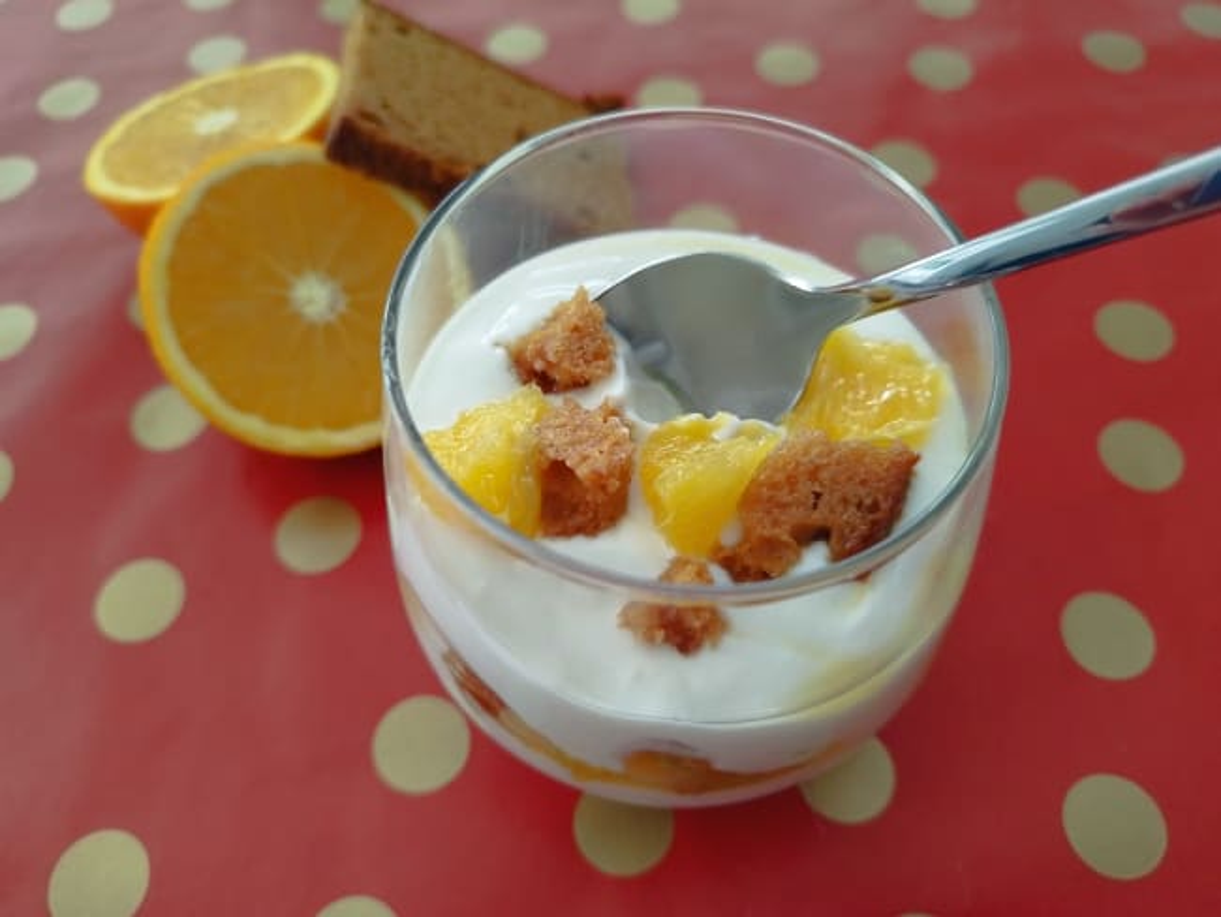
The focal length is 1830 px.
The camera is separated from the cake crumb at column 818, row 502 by 0.26 m.
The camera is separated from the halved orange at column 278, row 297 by 0.35 m.
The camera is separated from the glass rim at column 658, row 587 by 0.23 m.
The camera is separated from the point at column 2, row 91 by 0.42 m.
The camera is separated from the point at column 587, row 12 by 0.44 m.
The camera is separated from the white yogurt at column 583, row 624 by 0.25 m.
